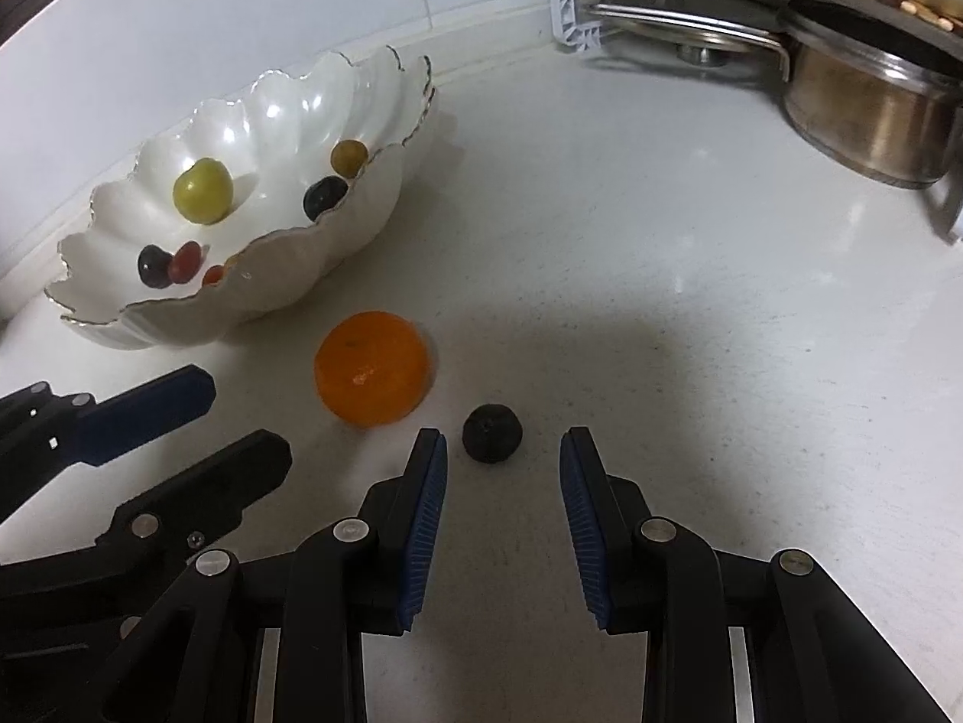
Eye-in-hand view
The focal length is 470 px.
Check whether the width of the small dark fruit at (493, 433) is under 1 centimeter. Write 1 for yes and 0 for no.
0

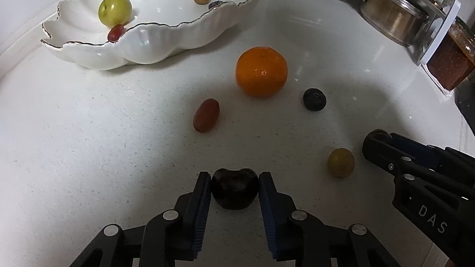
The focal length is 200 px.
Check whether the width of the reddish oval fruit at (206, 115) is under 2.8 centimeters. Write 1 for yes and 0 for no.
1

